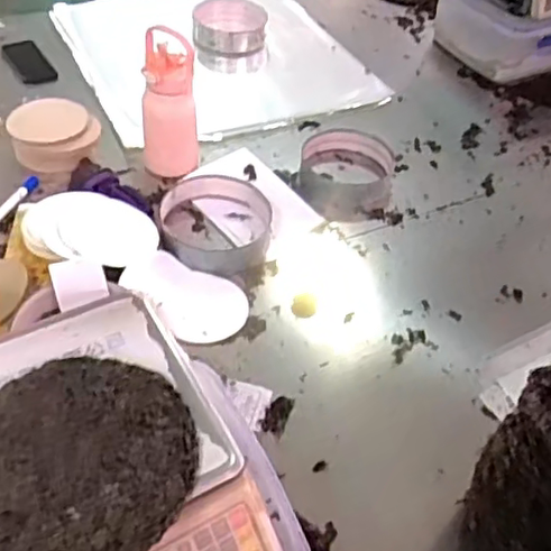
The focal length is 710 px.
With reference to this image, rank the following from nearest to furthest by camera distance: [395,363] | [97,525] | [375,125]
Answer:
[97,525] → [395,363] → [375,125]

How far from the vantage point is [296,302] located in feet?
3.690

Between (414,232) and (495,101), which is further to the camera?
(495,101)

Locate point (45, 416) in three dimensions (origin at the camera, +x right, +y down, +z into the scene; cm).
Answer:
(-19.5, 12.0, 61.0)

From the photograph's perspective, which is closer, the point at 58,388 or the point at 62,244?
the point at 58,388

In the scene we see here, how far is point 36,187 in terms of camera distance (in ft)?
4.060

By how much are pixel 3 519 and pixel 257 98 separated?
1.210 meters

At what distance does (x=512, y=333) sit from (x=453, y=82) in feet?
2.480

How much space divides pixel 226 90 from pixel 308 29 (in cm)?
29.8

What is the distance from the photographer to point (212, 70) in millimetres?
1615

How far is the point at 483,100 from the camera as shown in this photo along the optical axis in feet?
5.198

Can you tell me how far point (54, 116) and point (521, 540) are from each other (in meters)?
0.998

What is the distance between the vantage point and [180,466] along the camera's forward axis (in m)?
0.588

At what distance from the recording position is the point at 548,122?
5.035 feet

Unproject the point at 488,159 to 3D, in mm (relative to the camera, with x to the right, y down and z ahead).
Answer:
(438, -237, 1432)

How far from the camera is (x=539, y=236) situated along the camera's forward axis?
1.284 metres

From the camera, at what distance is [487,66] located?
1622 mm

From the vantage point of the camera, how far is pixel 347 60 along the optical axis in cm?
164.5

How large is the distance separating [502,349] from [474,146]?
0.536 meters

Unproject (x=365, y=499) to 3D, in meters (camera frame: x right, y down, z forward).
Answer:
(0.114, 0.284, 0.907)

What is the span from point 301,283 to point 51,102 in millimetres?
555

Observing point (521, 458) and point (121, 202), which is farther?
point (121, 202)

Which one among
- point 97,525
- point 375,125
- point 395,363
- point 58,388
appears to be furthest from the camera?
point 375,125
